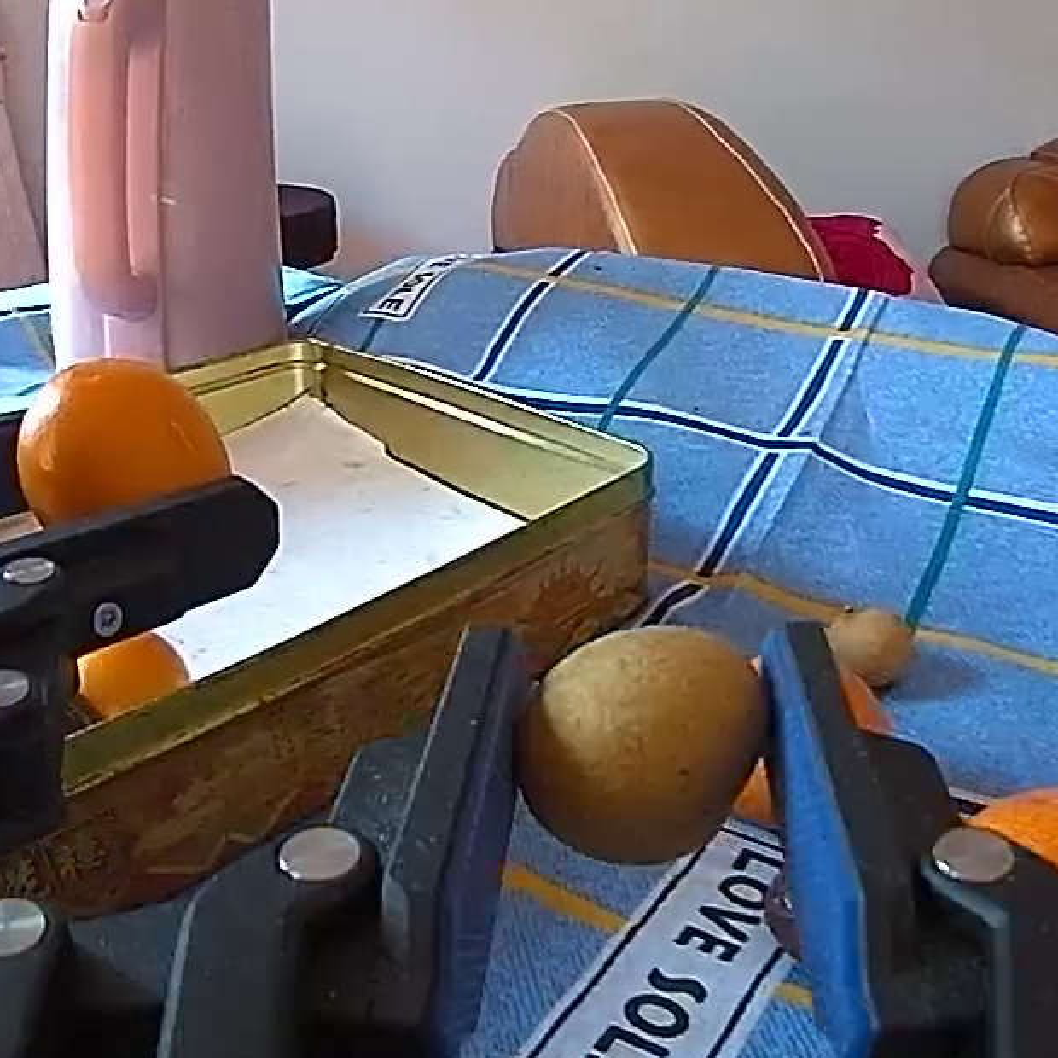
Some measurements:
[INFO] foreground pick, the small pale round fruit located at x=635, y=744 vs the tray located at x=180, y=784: small pale round fruit
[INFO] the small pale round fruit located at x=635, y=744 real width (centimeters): 2.3
